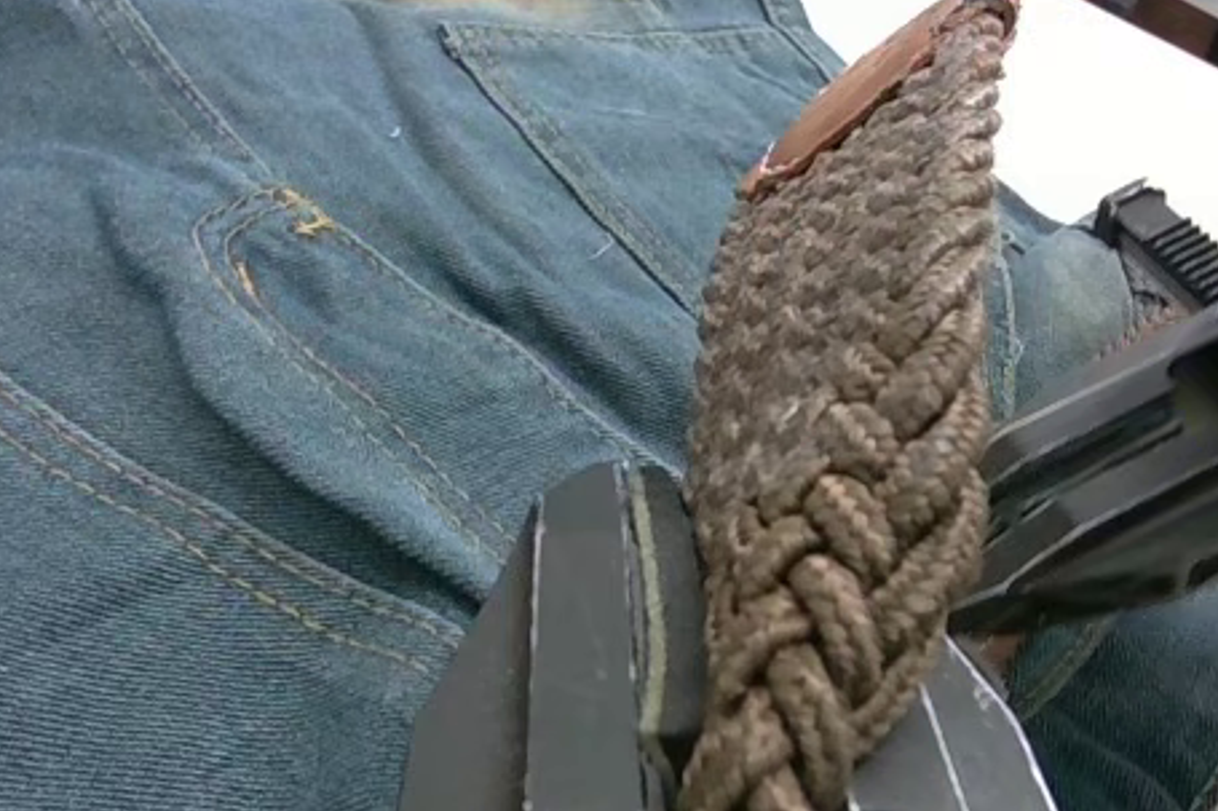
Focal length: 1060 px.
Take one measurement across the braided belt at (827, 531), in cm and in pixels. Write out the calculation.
True size ≈ 1.9 cm
Endpoints: (695, 520), (980, 545)
Size in the image = √((980 - 695)² + (545 - 520)²) = 286 px
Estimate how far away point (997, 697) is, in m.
0.066
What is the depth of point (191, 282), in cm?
22.1
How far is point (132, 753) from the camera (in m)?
0.153
